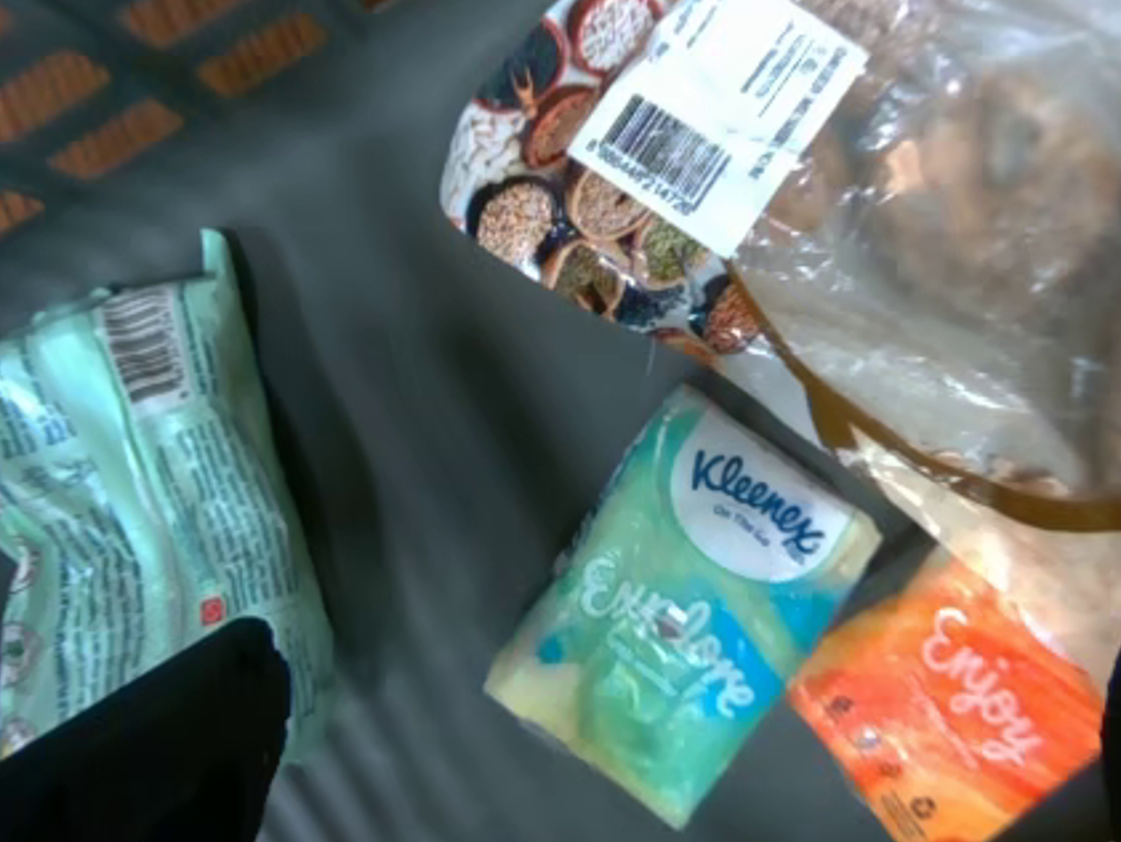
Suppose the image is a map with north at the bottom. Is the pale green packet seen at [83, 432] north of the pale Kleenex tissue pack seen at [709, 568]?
No

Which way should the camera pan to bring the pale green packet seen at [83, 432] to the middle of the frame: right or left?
Left

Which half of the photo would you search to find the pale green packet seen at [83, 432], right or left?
Left

